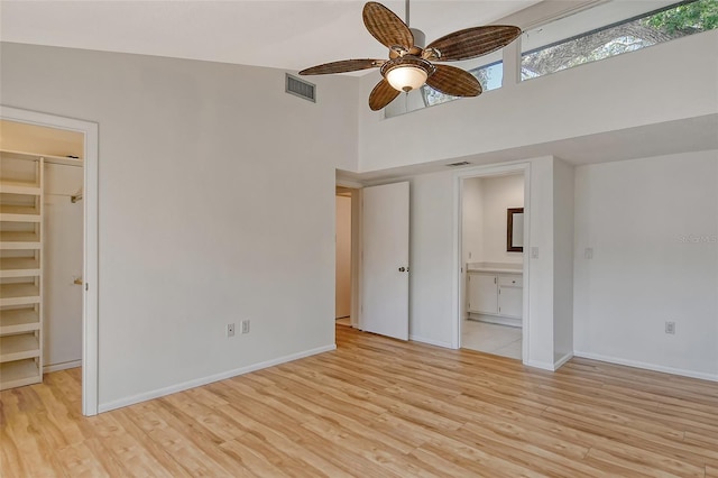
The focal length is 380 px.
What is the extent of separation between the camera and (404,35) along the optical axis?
1.84m

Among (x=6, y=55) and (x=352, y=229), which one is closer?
(x=6, y=55)

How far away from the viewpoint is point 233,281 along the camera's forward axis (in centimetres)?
366

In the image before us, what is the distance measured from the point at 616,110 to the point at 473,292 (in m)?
3.71

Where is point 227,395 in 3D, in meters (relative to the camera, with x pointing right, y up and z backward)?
(-1.10, -1.31, -3.20)

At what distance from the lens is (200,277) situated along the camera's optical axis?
3418 millimetres

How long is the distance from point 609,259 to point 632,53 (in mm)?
2145

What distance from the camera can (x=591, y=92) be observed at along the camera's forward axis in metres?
3.11

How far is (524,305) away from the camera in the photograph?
13.4 feet

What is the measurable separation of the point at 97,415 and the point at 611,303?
490cm

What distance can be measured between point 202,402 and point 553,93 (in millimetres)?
3917

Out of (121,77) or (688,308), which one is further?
(688,308)

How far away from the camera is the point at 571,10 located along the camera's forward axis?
3309 millimetres

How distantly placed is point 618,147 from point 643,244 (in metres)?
1.15

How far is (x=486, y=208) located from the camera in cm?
652

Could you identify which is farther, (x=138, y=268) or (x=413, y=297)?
(x=413, y=297)

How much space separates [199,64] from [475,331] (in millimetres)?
4773

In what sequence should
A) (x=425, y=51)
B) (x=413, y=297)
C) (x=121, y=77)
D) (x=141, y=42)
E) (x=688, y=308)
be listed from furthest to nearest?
(x=413, y=297), (x=688, y=308), (x=121, y=77), (x=141, y=42), (x=425, y=51)

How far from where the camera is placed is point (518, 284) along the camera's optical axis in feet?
18.7

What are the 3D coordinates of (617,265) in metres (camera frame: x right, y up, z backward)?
(2.79, -0.28, -4.12)

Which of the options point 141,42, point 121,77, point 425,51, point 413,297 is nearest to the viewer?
point 425,51

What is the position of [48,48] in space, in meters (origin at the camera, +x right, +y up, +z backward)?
(-2.13, 1.31, -2.63)

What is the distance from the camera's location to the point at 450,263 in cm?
468
